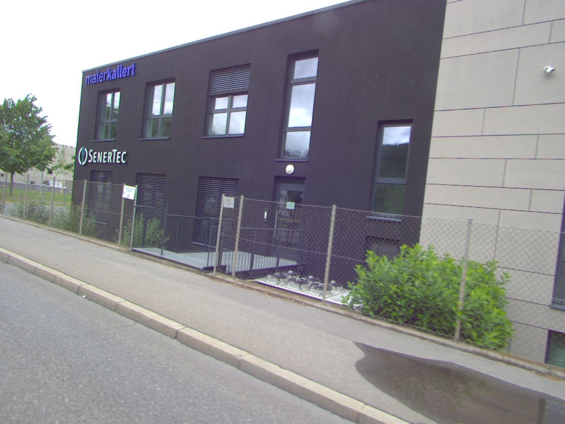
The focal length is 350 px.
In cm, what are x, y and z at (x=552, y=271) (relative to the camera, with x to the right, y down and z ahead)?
(554, 118, 703)

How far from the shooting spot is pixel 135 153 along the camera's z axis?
15659mm

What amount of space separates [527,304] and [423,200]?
3.03 m

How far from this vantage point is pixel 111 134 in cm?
1740

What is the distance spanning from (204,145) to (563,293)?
444 inches

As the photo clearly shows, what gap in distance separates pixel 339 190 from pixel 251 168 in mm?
3393

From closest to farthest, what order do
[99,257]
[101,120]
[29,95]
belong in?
[99,257] < [101,120] < [29,95]

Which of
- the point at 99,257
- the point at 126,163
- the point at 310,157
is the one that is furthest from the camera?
the point at 126,163

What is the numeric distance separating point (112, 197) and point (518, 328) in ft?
33.1

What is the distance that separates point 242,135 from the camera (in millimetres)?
12203

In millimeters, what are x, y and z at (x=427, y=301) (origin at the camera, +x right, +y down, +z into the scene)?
(2054, 1217, 4869)

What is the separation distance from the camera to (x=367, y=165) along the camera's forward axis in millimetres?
9401

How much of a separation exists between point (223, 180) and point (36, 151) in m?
24.9

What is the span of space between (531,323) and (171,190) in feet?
40.4

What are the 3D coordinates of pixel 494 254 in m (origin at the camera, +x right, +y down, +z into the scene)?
(4.69, 0.91, 7.62)

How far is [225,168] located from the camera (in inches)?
490

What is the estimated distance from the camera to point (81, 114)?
18.6 m

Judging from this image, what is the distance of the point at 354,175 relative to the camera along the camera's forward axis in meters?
9.59

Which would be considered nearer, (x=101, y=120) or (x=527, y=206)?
(x=527, y=206)

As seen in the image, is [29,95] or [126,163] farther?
[29,95]

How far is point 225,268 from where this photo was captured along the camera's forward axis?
7.50 metres

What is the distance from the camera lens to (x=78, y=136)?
1851cm

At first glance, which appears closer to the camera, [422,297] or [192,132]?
[422,297]
